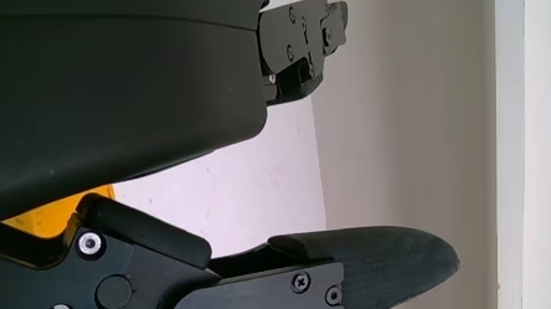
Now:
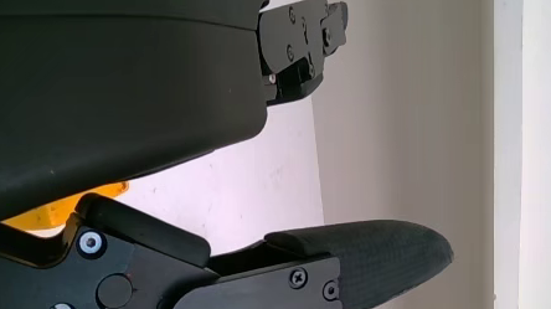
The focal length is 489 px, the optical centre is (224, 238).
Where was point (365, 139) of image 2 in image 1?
[365, 132]
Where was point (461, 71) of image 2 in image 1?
[461, 61]
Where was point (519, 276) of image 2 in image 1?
[522, 267]
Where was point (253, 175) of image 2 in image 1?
[252, 176]
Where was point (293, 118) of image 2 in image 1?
[292, 114]
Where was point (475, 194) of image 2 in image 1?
[478, 186]
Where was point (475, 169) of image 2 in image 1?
[477, 161]
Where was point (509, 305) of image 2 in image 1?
[513, 297]
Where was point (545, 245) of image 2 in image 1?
[549, 235]
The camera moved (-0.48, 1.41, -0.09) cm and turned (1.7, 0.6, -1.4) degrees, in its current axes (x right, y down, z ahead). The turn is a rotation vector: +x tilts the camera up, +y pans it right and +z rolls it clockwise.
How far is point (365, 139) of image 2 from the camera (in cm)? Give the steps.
In image 1: (365, 132)
Lens distortion: small
Corrected for the turn = (365, 132) rotated by (-1.7, -0.6, 1.4) degrees = (361, 151)
Shift in y = 151 - 139 = 12 px
Pixels from centre = 151 - 238 = -87 px
Depth = (focal length × move down - pixels from centre × move ahead) / shift = (489 × 1.41 - (-87) × (-0.09)) / 12 = (689.49 - 7.83) / 12 = 681.66 / 12 = 56.8 cm
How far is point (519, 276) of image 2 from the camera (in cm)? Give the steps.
In image 1: (522, 267)
Lens distortion: small
Corrected for the turn = (522, 267) rotated by (-1.7, -0.6, 1.4) degrees = (515, 289)
Shift in y = 289 - 276 = 13 px
Pixels from centre = 289 - 238 = 51 px
Depth = (focal length × move down - pixels from centre × move ahead) / shift = (489 × 1.41 - 51 × (-0.09)) / 13 = (689.49 - (-4.59)) / 13 = 694.08 / 13 = 53.4 cm
